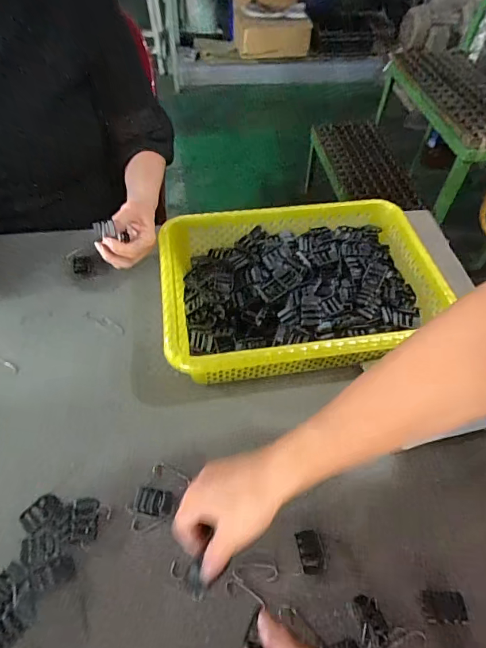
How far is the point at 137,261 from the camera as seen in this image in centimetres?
54.8

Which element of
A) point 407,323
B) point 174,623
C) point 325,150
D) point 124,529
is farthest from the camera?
point 325,150

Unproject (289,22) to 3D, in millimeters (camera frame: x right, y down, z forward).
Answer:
(257, -1656, 2232)

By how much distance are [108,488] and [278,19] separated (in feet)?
8.552

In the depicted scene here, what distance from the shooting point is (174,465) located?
452mm

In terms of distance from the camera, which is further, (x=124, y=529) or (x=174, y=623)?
(x=124, y=529)

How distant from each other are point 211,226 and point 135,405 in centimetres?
27.3

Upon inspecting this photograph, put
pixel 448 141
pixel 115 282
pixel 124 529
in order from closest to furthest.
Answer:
pixel 124 529, pixel 115 282, pixel 448 141

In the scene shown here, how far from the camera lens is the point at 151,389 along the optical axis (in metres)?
0.508

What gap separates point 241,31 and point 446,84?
1.377 m

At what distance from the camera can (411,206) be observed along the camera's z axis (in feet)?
4.758

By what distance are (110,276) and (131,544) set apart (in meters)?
0.367

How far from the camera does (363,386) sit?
11.46 inches

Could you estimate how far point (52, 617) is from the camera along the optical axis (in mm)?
367

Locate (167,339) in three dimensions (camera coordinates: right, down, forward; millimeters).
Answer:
(-85, 18, 455)

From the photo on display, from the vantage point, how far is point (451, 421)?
28.1cm

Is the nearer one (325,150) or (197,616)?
(197,616)

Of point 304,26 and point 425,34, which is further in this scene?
point 304,26

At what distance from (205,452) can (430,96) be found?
1330 millimetres

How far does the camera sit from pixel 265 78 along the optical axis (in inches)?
95.11

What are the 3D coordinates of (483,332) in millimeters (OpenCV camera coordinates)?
(150, 5, 253)

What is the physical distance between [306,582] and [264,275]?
1.146 feet

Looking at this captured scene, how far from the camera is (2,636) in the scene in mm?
359
